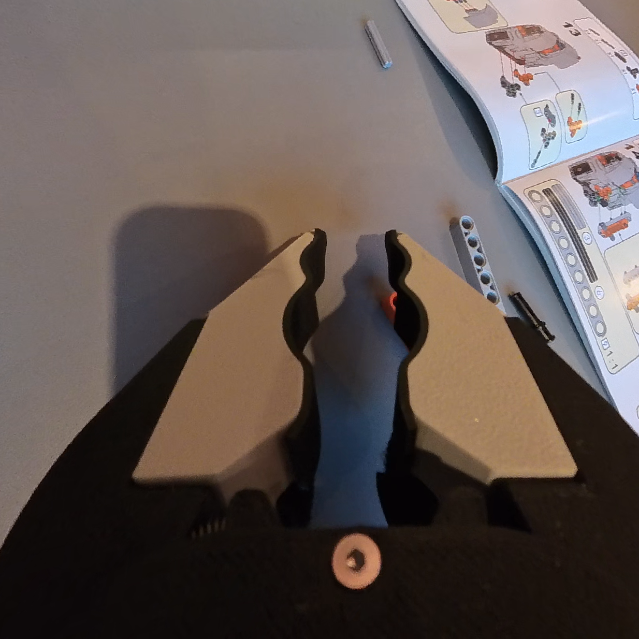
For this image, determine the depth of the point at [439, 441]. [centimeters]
6.9cm
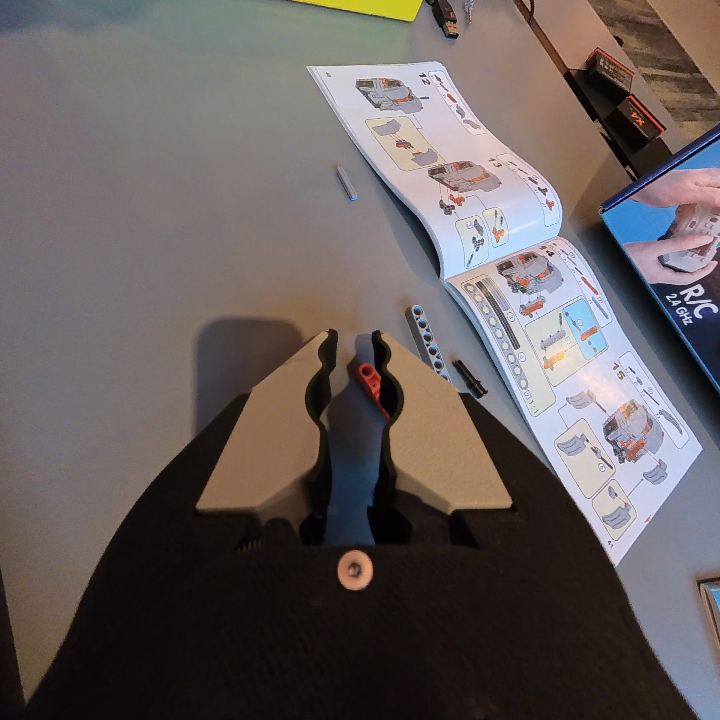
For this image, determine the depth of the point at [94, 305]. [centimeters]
12.9cm
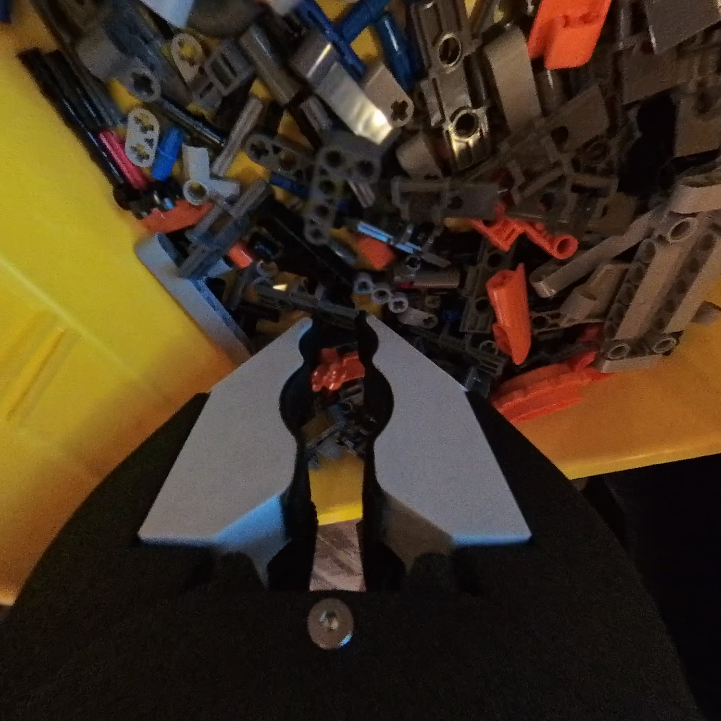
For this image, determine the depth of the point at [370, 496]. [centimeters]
7.7cm
